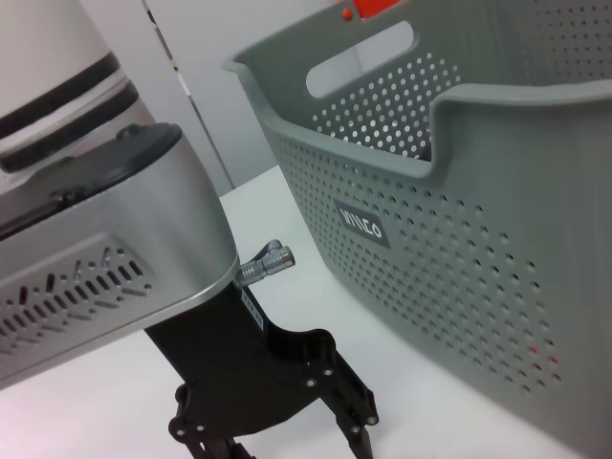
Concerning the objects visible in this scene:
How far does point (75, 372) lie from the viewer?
20.34 inches

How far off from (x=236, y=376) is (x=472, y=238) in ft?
0.389

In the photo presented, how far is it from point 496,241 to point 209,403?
0.476 feet

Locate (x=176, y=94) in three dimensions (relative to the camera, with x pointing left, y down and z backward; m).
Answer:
(0.180, -0.184, -0.775)

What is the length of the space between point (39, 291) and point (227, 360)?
0.276 ft

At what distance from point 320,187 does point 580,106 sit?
0.713 feet

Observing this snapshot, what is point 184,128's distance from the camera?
79.8 cm

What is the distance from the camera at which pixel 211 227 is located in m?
0.207

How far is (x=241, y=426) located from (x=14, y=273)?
0.425 ft

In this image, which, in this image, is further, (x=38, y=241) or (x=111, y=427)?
(x=111, y=427)

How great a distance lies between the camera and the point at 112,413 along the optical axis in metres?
0.447

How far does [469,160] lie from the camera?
214 millimetres

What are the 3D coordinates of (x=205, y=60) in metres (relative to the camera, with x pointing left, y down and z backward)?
(0.141, -0.227, -0.770)

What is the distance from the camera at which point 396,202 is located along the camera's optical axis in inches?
11.10

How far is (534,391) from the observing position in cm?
27.4

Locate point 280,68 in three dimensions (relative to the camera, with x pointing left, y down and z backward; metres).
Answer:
(0.024, -0.128, -0.454)

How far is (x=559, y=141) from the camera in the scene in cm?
17.4

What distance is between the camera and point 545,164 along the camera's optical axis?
18.5cm

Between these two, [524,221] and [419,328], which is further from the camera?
[419,328]

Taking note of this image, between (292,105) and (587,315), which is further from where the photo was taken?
(292,105)

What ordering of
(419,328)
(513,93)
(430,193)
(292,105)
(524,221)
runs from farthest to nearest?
(292,105), (419,328), (430,193), (524,221), (513,93)

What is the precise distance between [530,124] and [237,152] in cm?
68.1

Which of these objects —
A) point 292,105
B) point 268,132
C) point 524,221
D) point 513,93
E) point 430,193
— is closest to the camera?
point 513,93
